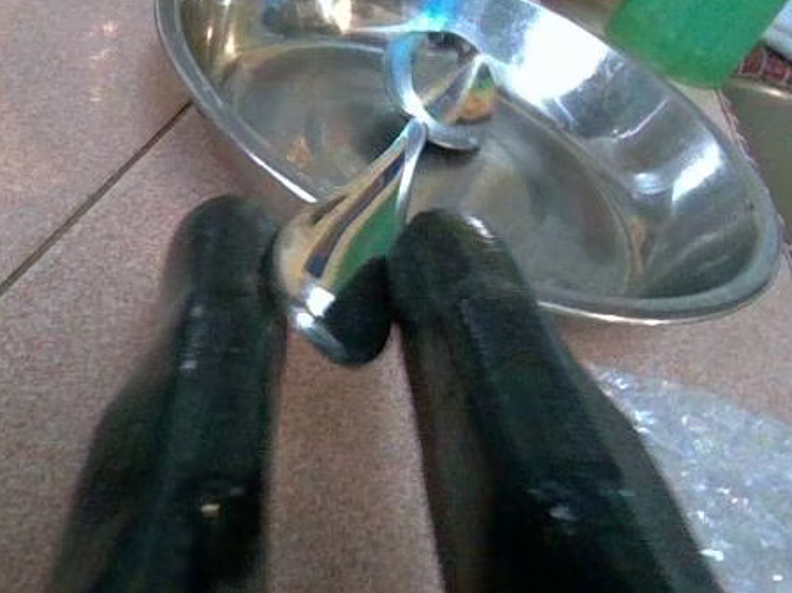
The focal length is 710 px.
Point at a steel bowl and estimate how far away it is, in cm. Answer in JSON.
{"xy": [632, 213], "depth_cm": 20.3}
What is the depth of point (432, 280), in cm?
8.3
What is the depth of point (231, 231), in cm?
9.6
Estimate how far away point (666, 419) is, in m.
0.14
